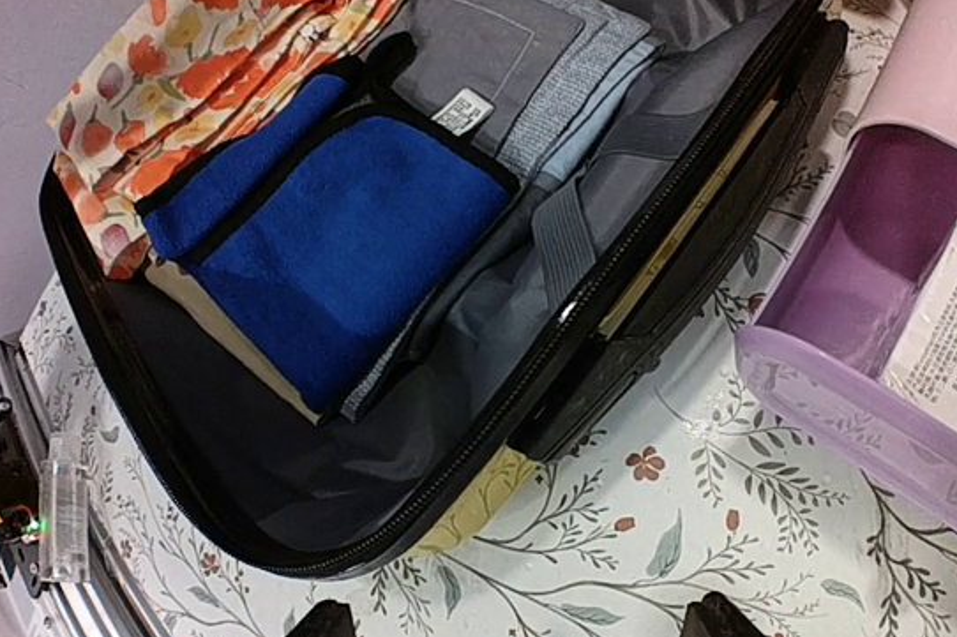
1. Can you tell me whether the gripper should move up or down in the image to get closer to the cloth at (x=267, y=6)?
up
2. Horizontally speaking, does the cloth at (x=267, y=6) need to move left or right to be in the middle of the image?
right
3. Would moving the gripper ahead by 100 mm carry its fingertips past the cloth at (x=267, y=6)? Yes or no?
no
